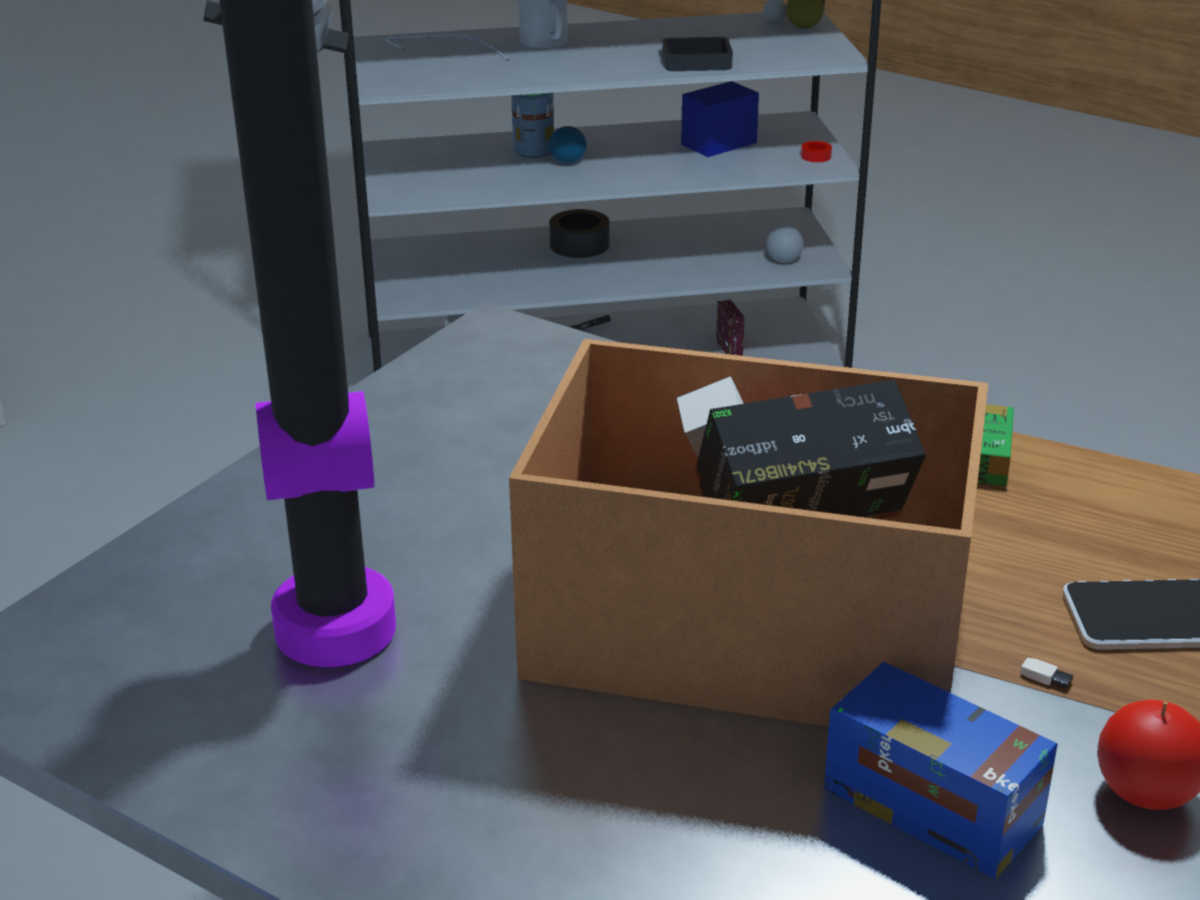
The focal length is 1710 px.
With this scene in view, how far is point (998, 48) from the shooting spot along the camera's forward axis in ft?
14.355

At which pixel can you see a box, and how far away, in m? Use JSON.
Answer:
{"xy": [815, 452], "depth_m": 1.131}

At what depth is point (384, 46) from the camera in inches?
116.81

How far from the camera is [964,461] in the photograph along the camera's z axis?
4.139ft

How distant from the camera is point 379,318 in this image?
2.956m

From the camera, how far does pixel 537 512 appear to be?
1.138 metres

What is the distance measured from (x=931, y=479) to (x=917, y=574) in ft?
0.655

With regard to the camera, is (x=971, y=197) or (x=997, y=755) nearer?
(x=997, y=755)

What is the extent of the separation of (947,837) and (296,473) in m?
0.484

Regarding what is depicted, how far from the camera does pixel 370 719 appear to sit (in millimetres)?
1184

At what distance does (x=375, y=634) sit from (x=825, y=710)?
1.065 feet

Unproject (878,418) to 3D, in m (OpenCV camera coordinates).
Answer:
(0.187, -0.021, 1.150)

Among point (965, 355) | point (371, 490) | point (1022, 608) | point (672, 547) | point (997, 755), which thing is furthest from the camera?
point (965, 355)

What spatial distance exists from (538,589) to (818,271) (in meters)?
2.008

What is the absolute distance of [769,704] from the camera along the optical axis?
1175mm

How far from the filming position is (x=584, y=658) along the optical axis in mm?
1193

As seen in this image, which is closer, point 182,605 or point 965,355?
point 182,605

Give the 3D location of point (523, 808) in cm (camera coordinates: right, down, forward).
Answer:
(-5.0, 23.2, 110.8)
